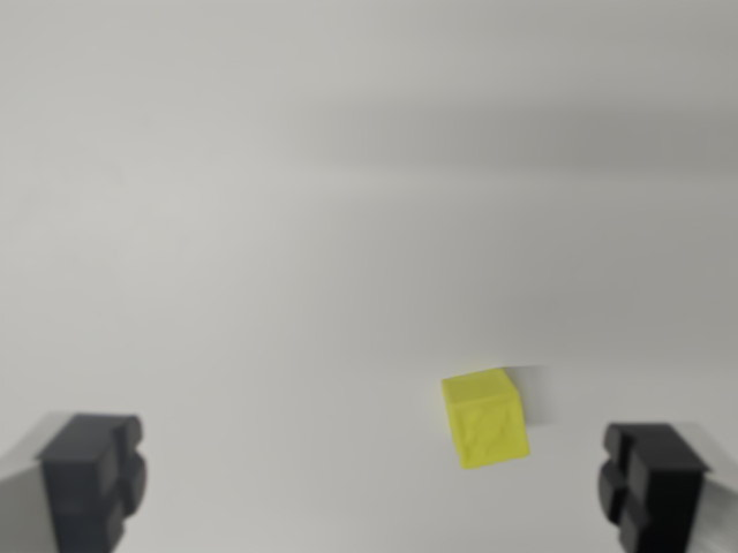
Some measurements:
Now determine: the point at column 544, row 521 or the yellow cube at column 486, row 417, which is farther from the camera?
The point at column 544, row 521
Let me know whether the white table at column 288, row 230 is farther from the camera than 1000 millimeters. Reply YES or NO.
NO
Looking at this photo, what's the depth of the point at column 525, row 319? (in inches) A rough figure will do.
19 inches
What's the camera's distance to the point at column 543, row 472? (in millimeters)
518 millimeters
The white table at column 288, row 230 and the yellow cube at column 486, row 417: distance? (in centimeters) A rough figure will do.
21 centimeters
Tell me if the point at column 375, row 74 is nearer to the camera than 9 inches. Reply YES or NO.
NO
